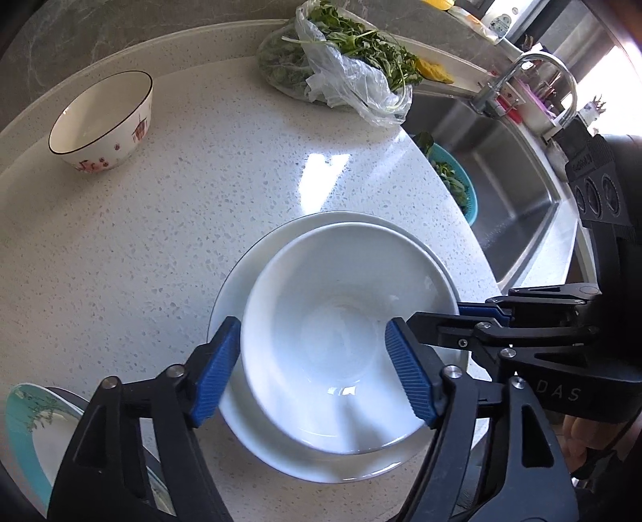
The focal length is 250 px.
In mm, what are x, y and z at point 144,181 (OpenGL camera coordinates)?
(-150, 72, -170)

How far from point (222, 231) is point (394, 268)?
0.125m

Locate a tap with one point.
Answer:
[495, 86]

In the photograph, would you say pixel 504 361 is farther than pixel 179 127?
No

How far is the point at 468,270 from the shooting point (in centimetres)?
23.1

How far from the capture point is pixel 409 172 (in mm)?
251

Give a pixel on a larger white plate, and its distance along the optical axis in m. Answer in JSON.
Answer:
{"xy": [257, 433], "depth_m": 0.095}

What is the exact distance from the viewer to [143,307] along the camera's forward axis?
14.4 centimetres

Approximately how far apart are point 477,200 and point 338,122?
59.3cm

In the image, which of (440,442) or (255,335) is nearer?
(440,442)

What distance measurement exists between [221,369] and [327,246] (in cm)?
7.7

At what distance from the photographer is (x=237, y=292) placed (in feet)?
0.374

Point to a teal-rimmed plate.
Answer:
[32, 438]

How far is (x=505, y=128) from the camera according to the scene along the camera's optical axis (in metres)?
0.525

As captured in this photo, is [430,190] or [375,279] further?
[430,190]

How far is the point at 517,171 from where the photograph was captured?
0.576m

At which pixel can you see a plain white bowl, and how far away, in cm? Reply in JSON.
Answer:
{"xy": [341, 333], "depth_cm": 14.9}

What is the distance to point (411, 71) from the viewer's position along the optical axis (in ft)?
0.771

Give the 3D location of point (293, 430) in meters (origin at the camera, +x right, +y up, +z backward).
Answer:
(-0.010, -0.074, -0.091)

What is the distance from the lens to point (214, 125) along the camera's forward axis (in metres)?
0.204

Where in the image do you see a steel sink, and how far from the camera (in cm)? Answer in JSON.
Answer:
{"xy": [505, 193], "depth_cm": 65.5}

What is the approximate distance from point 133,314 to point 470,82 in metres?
0.890
